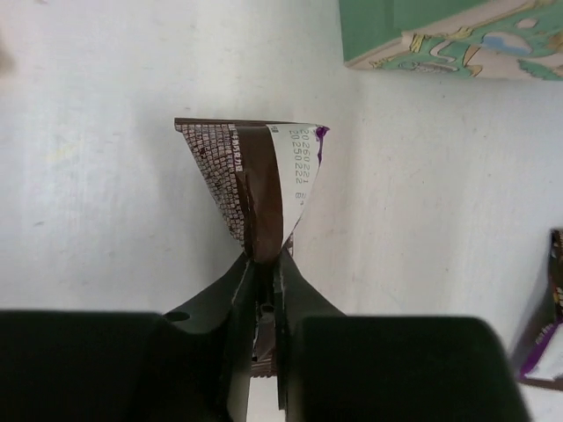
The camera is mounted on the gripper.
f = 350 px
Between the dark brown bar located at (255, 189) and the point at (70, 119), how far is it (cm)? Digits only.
9.7
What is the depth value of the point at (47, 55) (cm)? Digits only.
14.7
